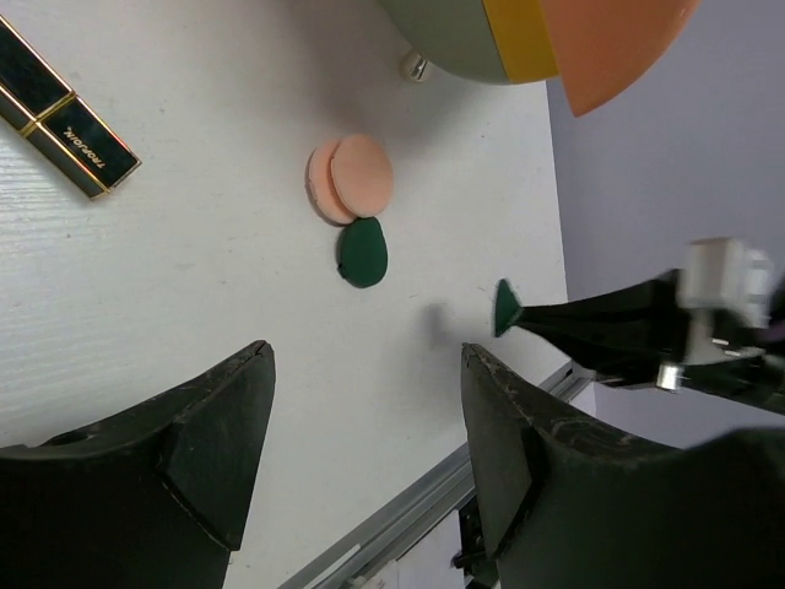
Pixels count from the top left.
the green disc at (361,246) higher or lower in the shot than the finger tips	higher
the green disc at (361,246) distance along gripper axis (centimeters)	17
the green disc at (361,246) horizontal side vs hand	left
